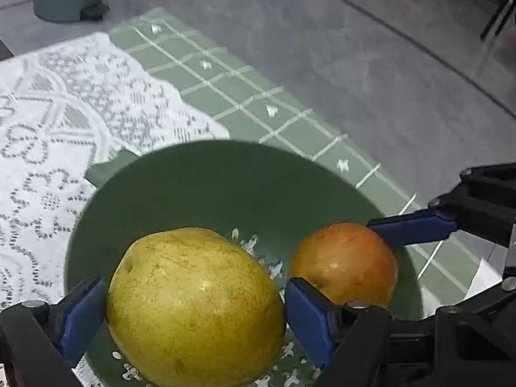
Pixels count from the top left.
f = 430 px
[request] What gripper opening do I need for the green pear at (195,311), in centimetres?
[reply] 6.2 cm.
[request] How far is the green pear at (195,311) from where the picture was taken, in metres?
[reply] 0.125 m.
